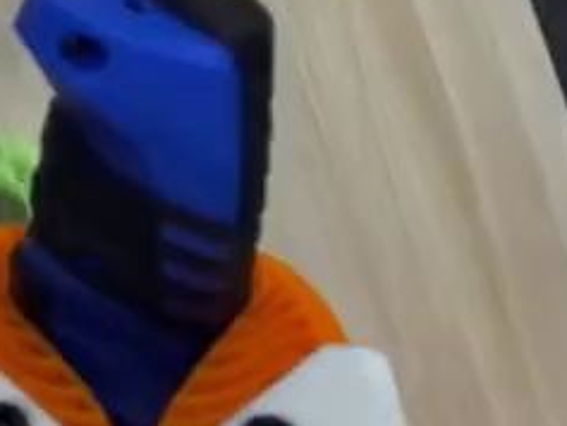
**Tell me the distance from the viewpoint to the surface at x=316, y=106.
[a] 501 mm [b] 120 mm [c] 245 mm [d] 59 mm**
[a]

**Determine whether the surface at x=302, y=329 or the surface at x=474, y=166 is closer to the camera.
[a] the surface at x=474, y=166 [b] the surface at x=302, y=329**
[b]

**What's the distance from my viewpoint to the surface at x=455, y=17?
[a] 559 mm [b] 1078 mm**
[a]

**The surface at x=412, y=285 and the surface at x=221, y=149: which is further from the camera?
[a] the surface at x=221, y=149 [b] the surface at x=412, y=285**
[b]

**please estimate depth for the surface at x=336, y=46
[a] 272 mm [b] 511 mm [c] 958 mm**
[b]

